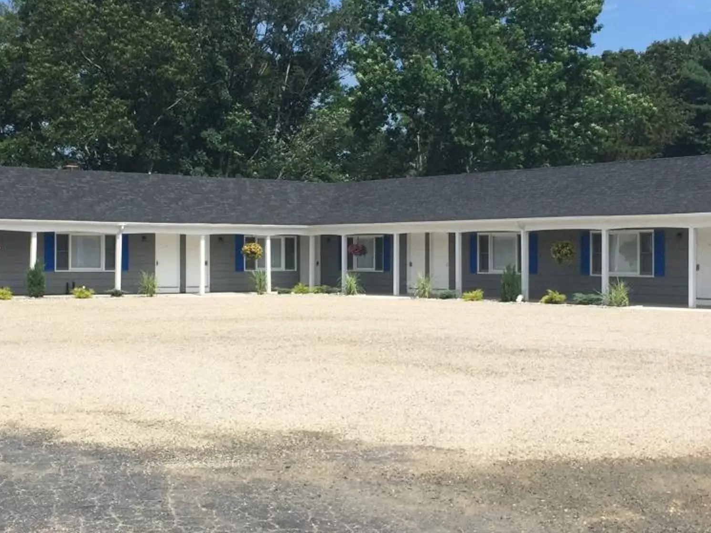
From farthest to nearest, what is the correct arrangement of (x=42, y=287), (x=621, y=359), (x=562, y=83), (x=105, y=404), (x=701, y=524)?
(x=562, y=83) → (x=42, y=287) → (x=621, y=359) → (x=105, y=404) → (x=701, y=524)

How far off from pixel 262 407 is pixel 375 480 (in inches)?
124

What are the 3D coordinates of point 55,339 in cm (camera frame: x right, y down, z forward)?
(-482, 117, 1748)

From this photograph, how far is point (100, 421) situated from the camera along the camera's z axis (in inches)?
371

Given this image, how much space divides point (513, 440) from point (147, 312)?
17.0 metres

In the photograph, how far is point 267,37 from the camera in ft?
184

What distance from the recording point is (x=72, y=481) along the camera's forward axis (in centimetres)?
715

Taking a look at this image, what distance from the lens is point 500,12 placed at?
48858 millimetres

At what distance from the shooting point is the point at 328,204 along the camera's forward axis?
3845 cm

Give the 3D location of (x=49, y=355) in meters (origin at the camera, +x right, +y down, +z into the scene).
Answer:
(-4.20, 1.21, 14.92)

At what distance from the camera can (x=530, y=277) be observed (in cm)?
3130

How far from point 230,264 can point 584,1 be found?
21117 millimetres

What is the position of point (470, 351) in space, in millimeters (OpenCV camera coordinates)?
(1635, 1209, 15704)

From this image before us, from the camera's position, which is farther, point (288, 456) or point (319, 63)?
point (319, 63)

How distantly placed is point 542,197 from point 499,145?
1611 cm

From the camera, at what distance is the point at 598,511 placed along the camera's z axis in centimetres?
642

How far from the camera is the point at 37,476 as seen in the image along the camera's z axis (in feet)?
23.9

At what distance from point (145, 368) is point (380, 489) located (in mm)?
6920

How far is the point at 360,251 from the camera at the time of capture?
3614 centimetres

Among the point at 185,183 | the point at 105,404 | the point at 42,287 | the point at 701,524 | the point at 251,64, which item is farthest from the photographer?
the point at 251,64

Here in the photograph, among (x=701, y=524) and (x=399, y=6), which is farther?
(x=399, y=6)

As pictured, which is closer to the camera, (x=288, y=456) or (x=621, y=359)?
(x=288, y=456)

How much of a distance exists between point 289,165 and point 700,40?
23.7 metres
